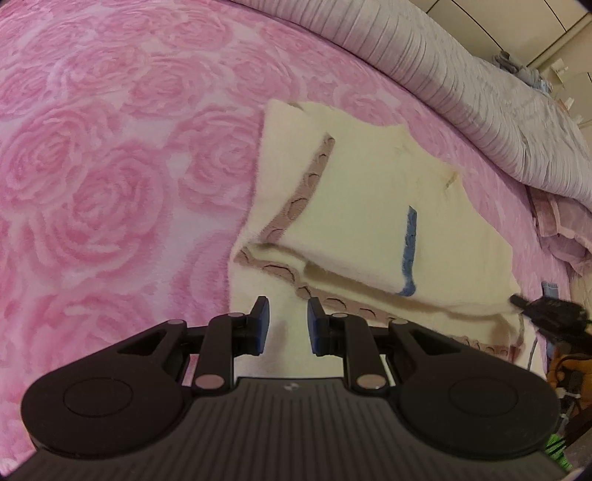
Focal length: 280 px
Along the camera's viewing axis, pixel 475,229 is 38.5 centimetres out.
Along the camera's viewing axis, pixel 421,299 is 26.9 centimetres out.
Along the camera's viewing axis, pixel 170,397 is 5.3 centimetres out.
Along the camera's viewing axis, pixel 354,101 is 34.8 centimetres out.
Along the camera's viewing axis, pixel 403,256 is 27.6 centimetres out.
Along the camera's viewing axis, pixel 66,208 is 15.9 centimetres out.
